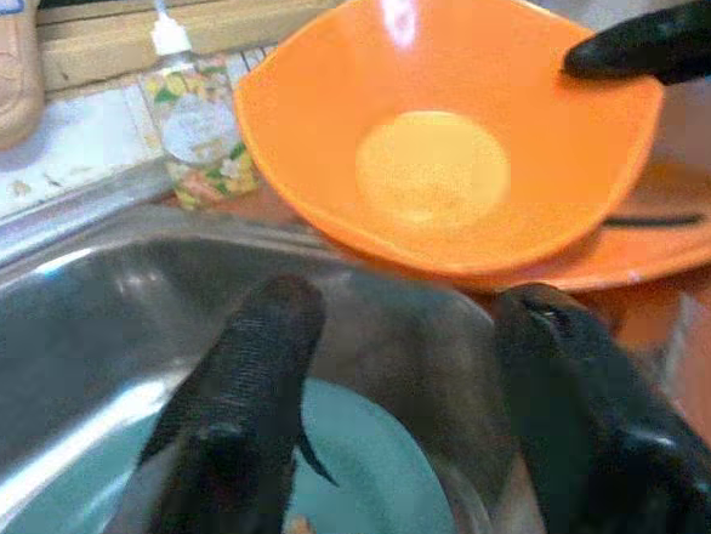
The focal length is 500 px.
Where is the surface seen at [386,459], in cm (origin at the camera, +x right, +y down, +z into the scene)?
(1.6, 9.8, 24.9)

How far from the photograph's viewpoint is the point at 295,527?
24.7cm

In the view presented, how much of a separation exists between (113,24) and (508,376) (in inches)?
22.37

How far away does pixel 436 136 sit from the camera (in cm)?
30.2

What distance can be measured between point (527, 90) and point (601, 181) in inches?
3.63

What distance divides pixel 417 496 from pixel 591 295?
12.3 cm

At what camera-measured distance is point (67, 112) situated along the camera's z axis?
0.454 m

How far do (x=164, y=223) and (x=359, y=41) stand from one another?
0.224m

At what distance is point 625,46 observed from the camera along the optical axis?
0.777ft

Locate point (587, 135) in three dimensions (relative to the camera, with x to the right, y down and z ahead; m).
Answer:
(0.121, -0.068, 0.251)

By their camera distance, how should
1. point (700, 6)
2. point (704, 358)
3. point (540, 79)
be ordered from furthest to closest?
point (540, 79) > point (700, 6) > point (704, 358)

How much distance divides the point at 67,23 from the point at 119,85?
0.245 feet

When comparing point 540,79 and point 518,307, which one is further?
point 540,79

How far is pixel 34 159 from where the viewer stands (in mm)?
439

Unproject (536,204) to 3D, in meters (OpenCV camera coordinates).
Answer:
(0.093, -0.032, 0.248)

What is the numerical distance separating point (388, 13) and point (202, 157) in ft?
0.692

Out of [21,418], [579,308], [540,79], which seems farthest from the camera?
[21,418]

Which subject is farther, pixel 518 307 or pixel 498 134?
pixel 498 134

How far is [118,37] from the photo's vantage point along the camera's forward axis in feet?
1.612

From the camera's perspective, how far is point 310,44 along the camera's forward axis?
0.949 ft

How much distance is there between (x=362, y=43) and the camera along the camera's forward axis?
0.307 meters

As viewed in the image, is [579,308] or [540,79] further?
[540,79]

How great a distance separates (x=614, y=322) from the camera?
0.207m
